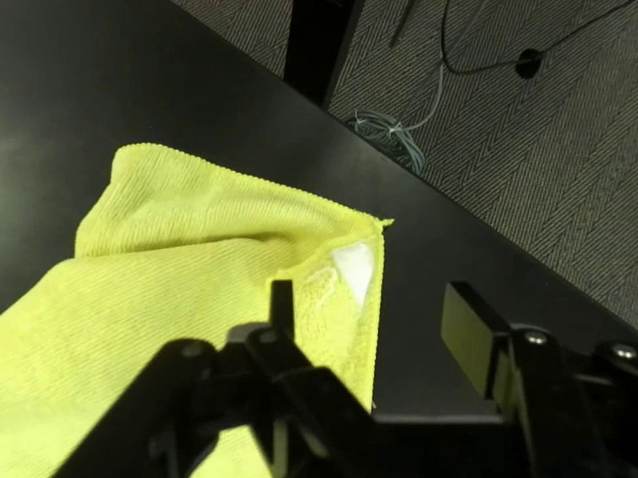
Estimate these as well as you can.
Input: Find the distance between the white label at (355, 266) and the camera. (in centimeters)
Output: 23.5 cm
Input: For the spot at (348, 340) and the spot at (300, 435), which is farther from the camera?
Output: the spot at (348, 340)
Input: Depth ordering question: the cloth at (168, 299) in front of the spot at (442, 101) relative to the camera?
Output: yes
